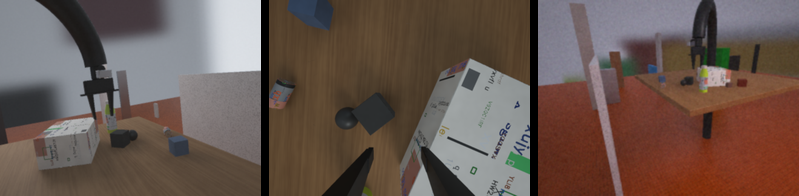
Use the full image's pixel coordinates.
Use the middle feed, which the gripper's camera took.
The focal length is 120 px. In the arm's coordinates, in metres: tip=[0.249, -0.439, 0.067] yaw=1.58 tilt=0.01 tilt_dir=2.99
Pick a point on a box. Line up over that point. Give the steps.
Box: at (473, 133)
Where the gripper would land: (397, 128)
Gap right in the image ≈ 0.093 m
Gap up in the image ≈ 0.018 m, after correcting for the viewing angle (in raw pixels, the point is below the landing spot)
Image right, in the arm's axes = (cos(yaw), sin(yaw)) = (cos(1.58), sin(1.58)) = (-0.009, 1.000)
Image up, in the arm's axes = (-sin(yaw), cos(yaw)) = (-1.000, -0.009)
Move = gap right · image right + gap up · image up = 0.093 · (-0.009, 1.000) + 0.018 · (-1.000, -0.009) = (-0.019, 0.093) m
New position = tip + move = (0.249, -0.439) + (-0.019, 0.093) = (0.230, -0.346) m
Length of the move = √((-0.019)² + 0.093²) = 0.095 m
Lined up before moving (within 0.02 m)? 0.095 ≥ 0.02, so no
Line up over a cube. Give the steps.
Cube: at (374, 113)
Where the gripper would land: (397, 128)
Gap right in the image ≈ -0.037 m
Gap up in the image ≈ 0.037 m
Image right, in the arm's axes = (cos(yaw), sin(yaw)) = (cos(1.58), sin(1.58)) = (-0.009, 1.000)
Image up, in the arm's axes = (-sin(yaw), cos(yaw)) = (-1.000, -0.009)
Move = gap right · image right + gap up · image up = -0.037 · (-0.009, 1.000) + 0.037 · (-1.000, -0.009) = (-0.037, -0.037) m
New position = tip + move = (0.249, -0.439) + (-0.037, -0.037) = (0.212, -0.476) m
Length of the move = √((-0.037)² + (-0.037)²) = 0.052 m
Lined up before moving (within 0.02 m)? 0.052 ≥ 0.02, so no
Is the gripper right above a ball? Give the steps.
Ball: at (345, 118)
Where the gripper would land: (397, 128)
Gap right in the image ≈ -0.084 m
Gap up in the image ≈ 0.027 m
Image right, in the arm's axes = (cos(yaw), sin(yaw)) = (cos(1.58), sin(1.58)) = (-0.009, 1.000)
Image up, in the arm's axes = (-sin(yaw), cos(yaw)) = (-1.000, -0.009)
Move = gap right · image right + gap up · image up = -0.084 · (-0.009, 1.000) + 0.027 · (-1.000, -0.009) = (-0.026, -0.084) m
New position = tip + move = (0.249, -0.439) + (-0.026, -0.084) = (0.223, -0.523) m
Length of the move = √((-0.026)² + (-0.084)²) = 0.088 m
Lined up (within 0.02 m)? 0.088 ≥ 0.02, so no
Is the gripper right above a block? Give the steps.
Block: at (312, 12)
Where the gripper would land: (397, 128)
Gap right in the image ≈ -0.130 m
Gap up in the image ≈ 0.194 m
Image right, in the arm's axes = (cos(yaw), sin(yaw)) = (cos(1.58), sin(1.58)) = (-0.009, 1.000)
Image up, in the arm's axes = (-sin(yaw), cos(yaw)) = (-1.000, -0.009)
Move = gap right · image right + gap up · image up = -0.130 · (-0.009, 1.000) + 0.194 · (-1.000, -0.009) = (-0.193, -0.132) m
New position = tip + move = (0.249, -0.439) + (-0.193, -0.132) = (0.056, -0.571) m
Length of the move = √((-0.193)² + (-0.132)²) = 0.234 m
Lined up (within 0.02 m)? 0.234 ≥ 0.02, so no
